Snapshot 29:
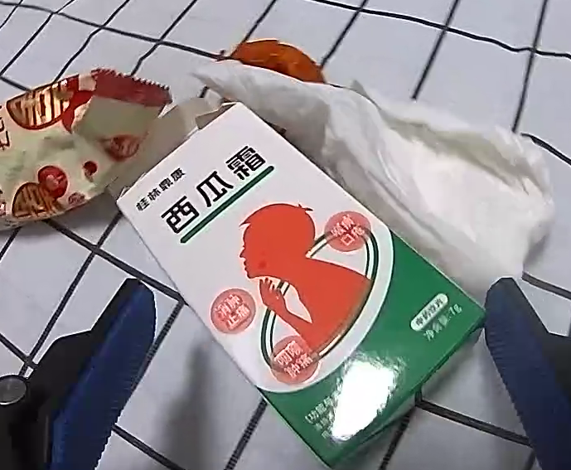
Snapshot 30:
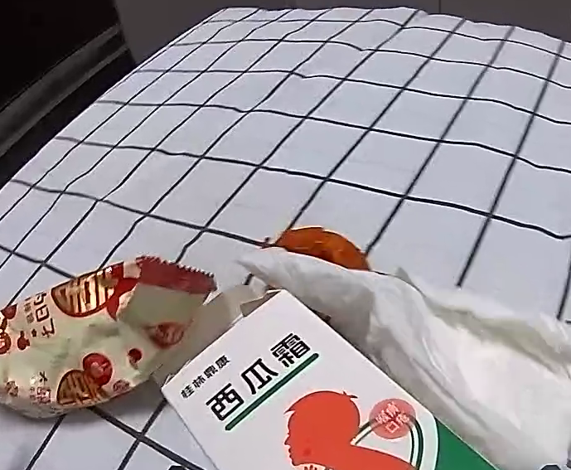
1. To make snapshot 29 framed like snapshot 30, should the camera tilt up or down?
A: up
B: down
A
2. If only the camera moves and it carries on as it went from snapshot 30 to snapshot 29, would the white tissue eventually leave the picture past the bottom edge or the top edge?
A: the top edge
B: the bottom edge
A
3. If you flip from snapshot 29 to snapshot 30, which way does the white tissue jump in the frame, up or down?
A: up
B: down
B
